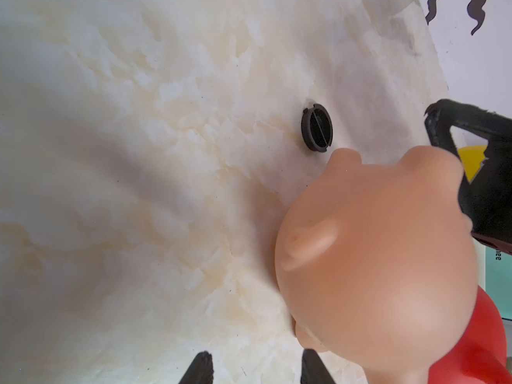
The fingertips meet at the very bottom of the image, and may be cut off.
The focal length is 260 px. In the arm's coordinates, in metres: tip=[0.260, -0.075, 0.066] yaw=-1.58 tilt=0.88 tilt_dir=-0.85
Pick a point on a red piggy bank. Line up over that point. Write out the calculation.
Red piggy bank: pixel (469, 381)
Spot straight below the gripper: (186, 330)
Error right in the picture: about 0.183 m
Error up in the picture: about -0.054 m
Picture right, in the arm's axes = (cos(yaw), sin(yaw)) = (cos(-1.58), sin(-1.58)) = (-0.009, -1.000)
Picture up, in the arm's axes = (-sin(yaw), cos(yaw)) = (1.000, -0.009)
Move = error right * picture right + error up * picture up = 0.183 * (-0.009, -1.000) + (-0.054) * (1.000, -0.009) = (-0.056, -0.183) m
Goal = tip + move = (0.260, -0.075) + (-0.056, -0.183) = (0.204, -0.258) m
Length of the move = sqrt((-0.056)^2 + (-0.183)^2) = 0.191 m
Lined up already (within 0.02 m)? 0.191 >= 0.02, so no
